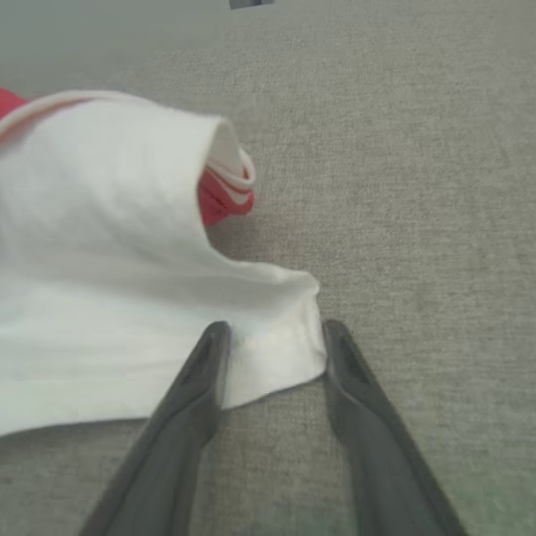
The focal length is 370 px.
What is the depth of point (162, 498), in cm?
6.3
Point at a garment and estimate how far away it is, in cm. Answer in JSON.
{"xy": [42, 302], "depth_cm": 11.0}
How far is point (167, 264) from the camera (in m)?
0.09
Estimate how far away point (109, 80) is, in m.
0.21
